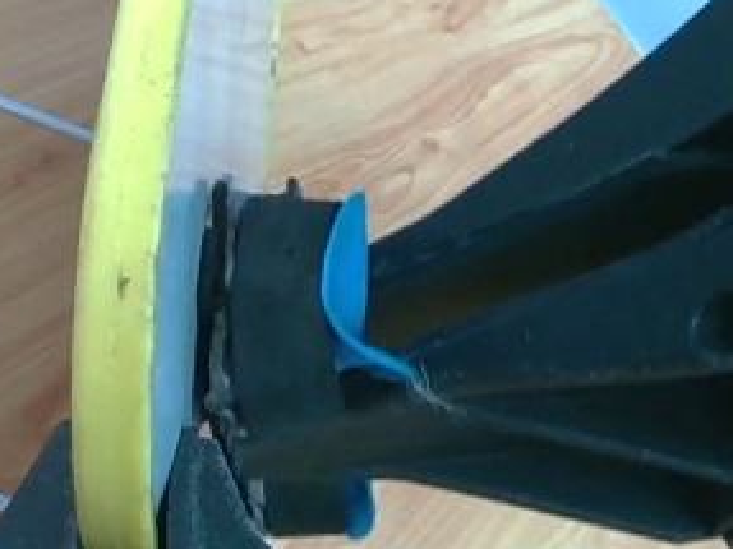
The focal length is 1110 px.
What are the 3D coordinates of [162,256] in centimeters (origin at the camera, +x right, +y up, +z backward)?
(-2.0, 0.2, -10.4)

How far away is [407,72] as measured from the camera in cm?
59.7

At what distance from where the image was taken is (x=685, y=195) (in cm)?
16.0

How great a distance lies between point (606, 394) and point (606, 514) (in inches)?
1.29

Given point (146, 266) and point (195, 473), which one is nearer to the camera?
point (146, 266)

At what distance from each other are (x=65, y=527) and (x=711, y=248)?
0.289 ft

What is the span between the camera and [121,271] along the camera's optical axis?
0.309ft

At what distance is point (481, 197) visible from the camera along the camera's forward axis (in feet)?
0.563

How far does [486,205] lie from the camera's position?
17.1cm

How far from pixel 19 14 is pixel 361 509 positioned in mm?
304

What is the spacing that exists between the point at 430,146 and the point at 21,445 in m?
0.300

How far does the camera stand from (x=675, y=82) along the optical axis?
15.7 cm

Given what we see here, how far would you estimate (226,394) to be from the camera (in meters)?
0.160

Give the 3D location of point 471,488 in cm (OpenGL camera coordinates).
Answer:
(1.6, -3.6, -18.9)

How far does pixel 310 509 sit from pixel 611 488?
4.9 cm

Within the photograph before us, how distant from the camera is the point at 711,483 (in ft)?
0.604

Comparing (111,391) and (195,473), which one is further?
(195,473)

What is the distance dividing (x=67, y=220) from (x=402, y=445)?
0.252 meters

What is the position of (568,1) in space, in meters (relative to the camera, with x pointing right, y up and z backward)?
(0.124, 0.175, -0.756)

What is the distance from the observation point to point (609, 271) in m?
0.155
